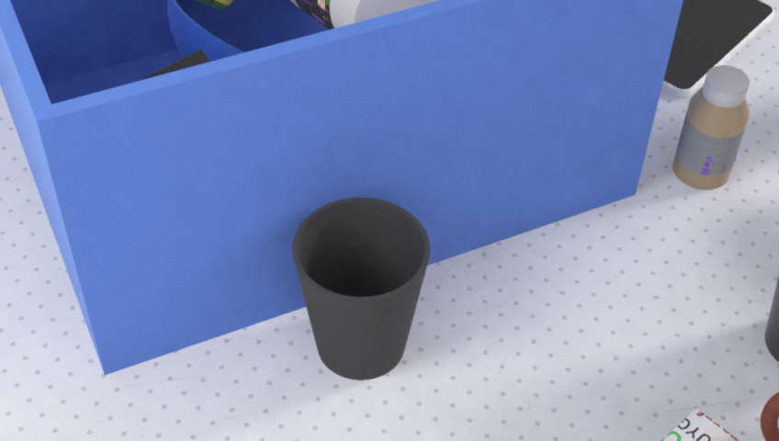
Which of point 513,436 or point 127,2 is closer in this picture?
point 513,436

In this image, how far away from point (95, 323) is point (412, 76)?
0.24 meters

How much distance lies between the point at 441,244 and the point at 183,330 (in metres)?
0.18

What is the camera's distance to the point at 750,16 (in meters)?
1.02

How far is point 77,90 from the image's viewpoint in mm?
948

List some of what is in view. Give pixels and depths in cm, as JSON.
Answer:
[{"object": "phone", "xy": [710, 39], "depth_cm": 99.8}, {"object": "bottle", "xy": [713, 130], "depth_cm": 84.8}]

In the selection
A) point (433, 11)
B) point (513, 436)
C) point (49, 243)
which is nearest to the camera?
point (433, 11)

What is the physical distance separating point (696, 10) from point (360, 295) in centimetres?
42.8

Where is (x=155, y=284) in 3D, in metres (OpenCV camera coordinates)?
(-0.142, 0.039, 0.729)

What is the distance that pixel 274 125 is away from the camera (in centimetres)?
67.9

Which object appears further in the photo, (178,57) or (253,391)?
(178,57)

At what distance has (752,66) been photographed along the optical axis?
3.241 feet

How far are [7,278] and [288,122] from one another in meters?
0.26

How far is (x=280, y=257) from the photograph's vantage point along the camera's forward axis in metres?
0.76

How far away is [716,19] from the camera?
1.02 metres

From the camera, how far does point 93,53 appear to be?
3.124ft

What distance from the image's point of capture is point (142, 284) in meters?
0.72

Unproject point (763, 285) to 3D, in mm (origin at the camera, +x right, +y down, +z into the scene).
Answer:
(258, 45, 829)
